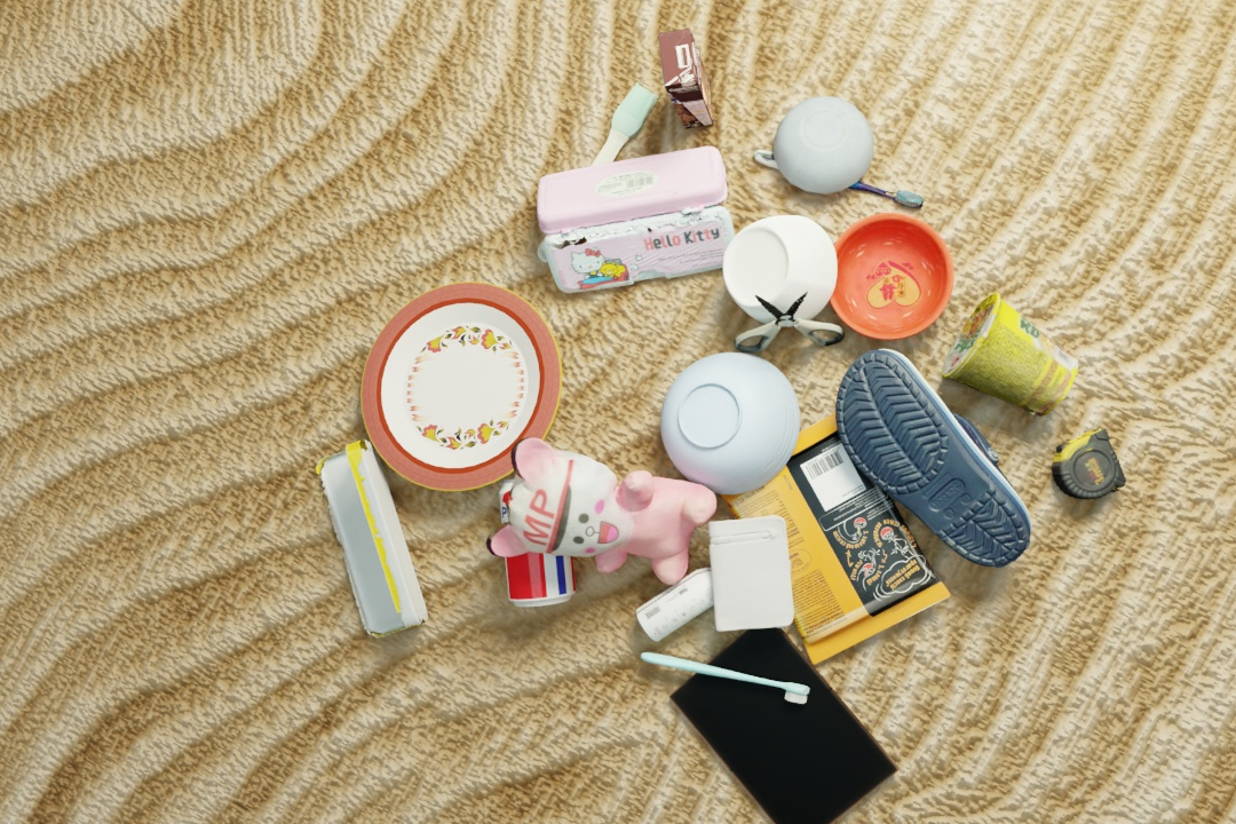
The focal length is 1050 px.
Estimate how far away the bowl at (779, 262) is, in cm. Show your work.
Edges: (722, 269), (837, 269)
Actual size: about 11.8 cm
Size in the image = 837 - 722 = 115 px
Distance = focal length * actual size / size in the image = 1050 * 11.8 / 115 = 107.7 cm
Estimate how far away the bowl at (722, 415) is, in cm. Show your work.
Edges: (730, 352), (730, 495)
Actual size: about 14.6 cm
Size in the image = 495 - 352 = 143 px
Distance = focal length * actual size / size in the image = 1050 * 14.6 / 143 = 107.2 cm
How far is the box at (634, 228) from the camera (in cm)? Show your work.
Edges: (539, 248), (730, 216)
Actual size: about 20.7 cm
Size in the image = sqrt((730 - 539)^2 + (248 - 216)^2) = 194 px
Distance = focal length * actual size / size in the image = 1050 * 20.7 / 194 = 112.0 cm
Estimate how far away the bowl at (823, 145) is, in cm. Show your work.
Edges: (771, 149), (873, 149)
Actual size: about 10.6 cm
Size in the image = 873 - 771 = 102 px
Distance = focal length * actual size / size in the image = 1050 * 10.6 / 102 = 109.1 cm
